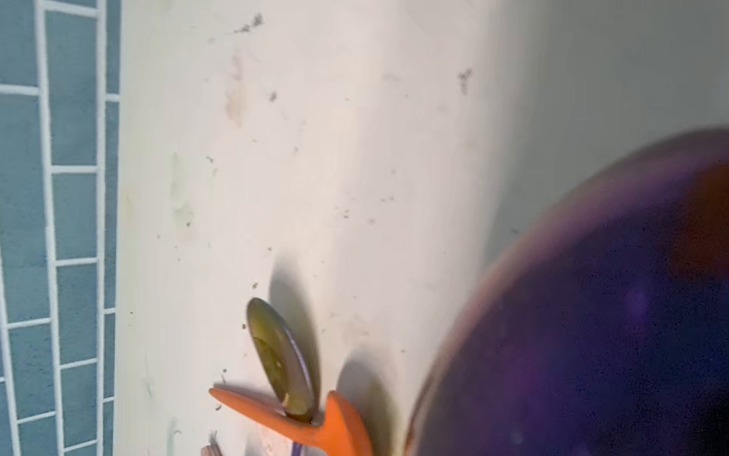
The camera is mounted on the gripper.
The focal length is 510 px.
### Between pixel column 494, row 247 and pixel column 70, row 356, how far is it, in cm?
58.0 centimeters

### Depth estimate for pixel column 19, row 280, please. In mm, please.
497 millimeters

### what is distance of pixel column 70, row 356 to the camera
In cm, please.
56.6 centimeters

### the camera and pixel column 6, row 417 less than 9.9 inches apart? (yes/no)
No

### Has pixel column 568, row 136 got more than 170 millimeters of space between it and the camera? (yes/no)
No

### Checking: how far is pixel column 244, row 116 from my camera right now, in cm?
23.9 centimeters

